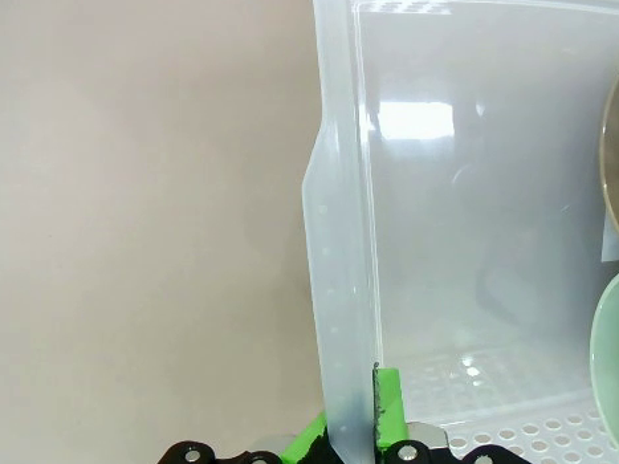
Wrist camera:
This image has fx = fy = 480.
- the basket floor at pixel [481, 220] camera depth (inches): 8.7
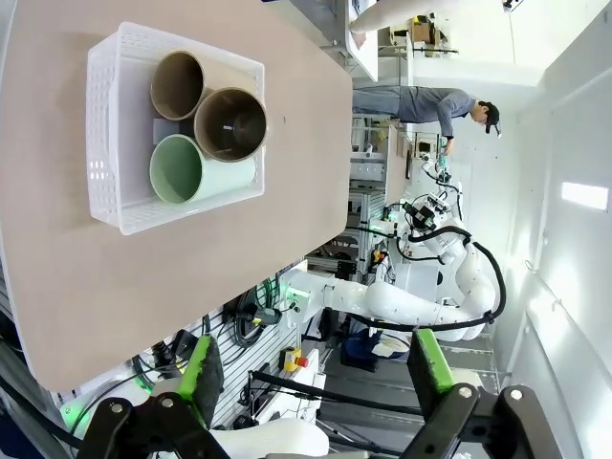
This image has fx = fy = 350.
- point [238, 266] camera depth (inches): 25.1
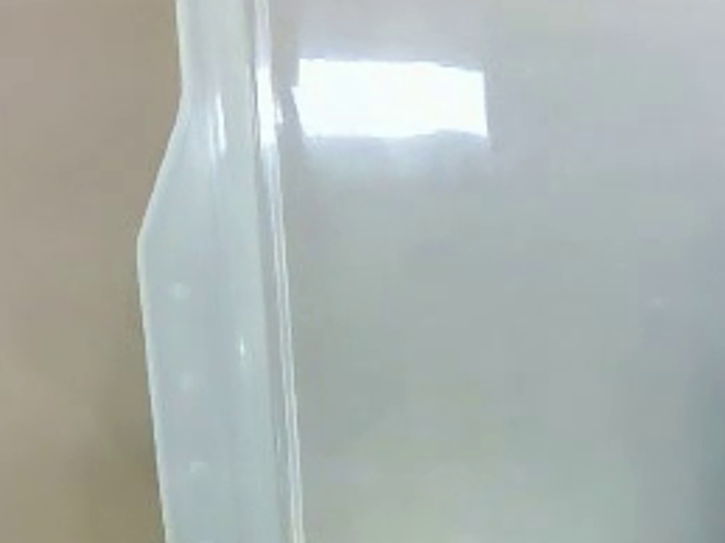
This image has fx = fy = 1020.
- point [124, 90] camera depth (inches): 8.7
